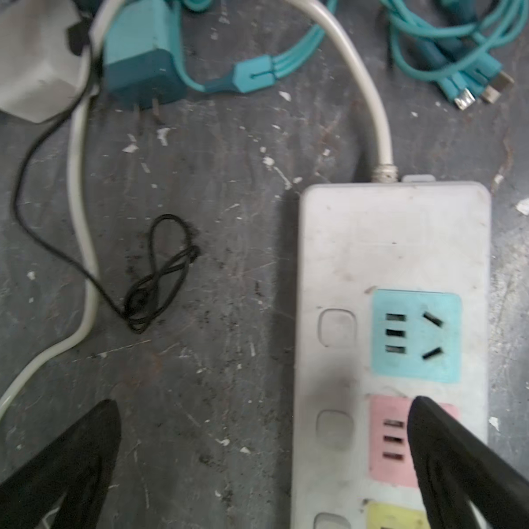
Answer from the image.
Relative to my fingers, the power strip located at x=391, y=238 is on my right.
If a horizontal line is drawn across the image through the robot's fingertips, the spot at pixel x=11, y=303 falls above it.
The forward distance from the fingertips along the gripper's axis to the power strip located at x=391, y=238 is 54 mm.
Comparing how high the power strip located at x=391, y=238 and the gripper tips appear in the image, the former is higher.
